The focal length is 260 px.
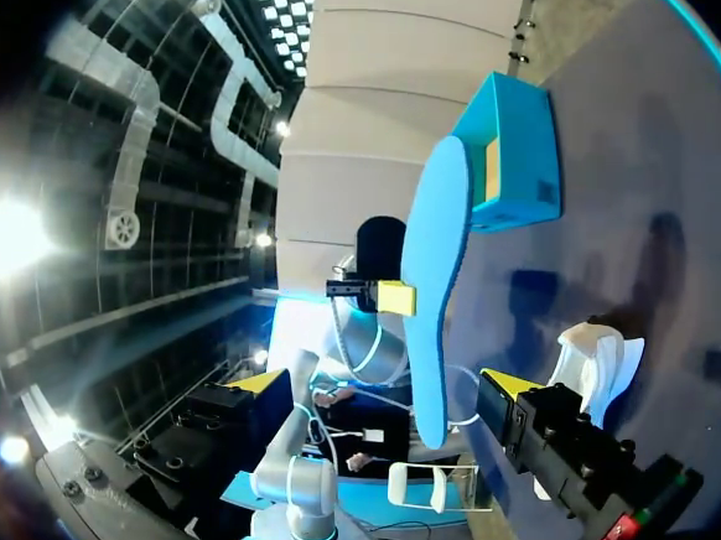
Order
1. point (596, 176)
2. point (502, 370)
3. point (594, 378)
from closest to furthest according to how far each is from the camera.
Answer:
point (594, 378) < point (596, 176) < point (502, 370)

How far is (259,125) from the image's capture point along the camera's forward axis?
5.106m

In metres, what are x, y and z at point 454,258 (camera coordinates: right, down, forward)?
(0.056, -0.007, 0.149)

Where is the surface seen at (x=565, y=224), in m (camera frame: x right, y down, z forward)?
(0.363, -0.086, 0.356)

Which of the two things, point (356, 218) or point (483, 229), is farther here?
point (356, 218)

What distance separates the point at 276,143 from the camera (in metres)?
5.431

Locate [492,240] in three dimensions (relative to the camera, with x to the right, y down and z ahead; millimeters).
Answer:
(374, -86, 674)

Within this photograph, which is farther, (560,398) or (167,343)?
(167,343)

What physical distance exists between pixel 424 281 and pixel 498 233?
572 mm

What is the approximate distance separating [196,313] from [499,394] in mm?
5765

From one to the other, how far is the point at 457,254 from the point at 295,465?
52.8 centimetres

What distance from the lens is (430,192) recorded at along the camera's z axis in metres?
0.196

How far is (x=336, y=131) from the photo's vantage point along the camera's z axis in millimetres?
1803

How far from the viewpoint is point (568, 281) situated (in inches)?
13.48

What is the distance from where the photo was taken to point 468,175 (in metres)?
0.144

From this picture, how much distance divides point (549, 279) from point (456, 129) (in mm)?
505

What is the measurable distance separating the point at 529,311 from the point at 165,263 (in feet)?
16.898

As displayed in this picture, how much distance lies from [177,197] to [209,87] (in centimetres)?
212.8

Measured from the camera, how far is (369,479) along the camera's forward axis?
2044 mm

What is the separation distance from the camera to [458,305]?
918mm

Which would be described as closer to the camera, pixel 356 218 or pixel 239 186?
pixel 356 218

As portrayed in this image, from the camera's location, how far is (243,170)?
17.070ft

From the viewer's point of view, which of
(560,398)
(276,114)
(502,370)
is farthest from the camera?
(276,114)
